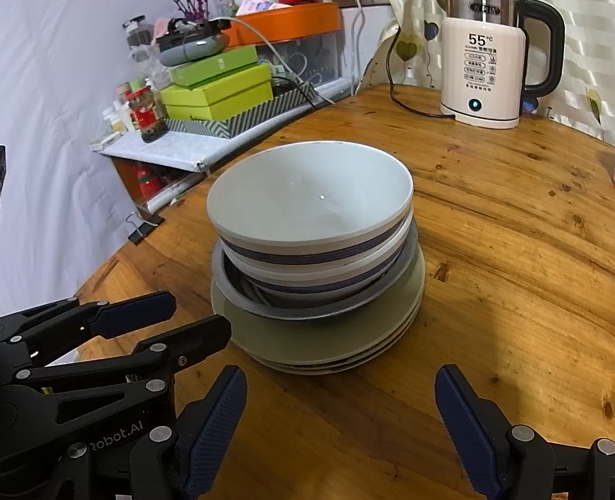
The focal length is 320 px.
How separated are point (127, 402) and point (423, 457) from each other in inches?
5.99

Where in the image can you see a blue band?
(318, 255)

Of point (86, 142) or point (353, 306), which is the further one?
point (86, 142)

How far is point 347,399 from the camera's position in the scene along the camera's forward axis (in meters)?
0.176

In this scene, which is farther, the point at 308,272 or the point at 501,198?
the point at 501,198

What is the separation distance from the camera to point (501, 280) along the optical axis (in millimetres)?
214

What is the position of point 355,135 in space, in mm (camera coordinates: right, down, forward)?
(66, -168, 439)

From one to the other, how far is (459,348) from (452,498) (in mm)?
99

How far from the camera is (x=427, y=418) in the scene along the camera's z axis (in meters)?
0.155

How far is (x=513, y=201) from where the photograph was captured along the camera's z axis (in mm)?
280

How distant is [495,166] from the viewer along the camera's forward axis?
0.332 metres

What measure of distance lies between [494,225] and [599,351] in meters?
0.152

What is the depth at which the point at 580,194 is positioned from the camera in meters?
0.274

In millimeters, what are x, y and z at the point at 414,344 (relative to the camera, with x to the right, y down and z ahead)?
(71, 62, 194)

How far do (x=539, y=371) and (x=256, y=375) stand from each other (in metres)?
0.194

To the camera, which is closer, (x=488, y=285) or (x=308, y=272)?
(x=308, y=272)

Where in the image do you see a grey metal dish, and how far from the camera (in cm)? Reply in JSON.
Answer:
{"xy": [237, 292], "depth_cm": 17.0}

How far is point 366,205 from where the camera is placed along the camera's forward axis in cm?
18.3

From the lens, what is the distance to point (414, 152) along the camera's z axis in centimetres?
37.6
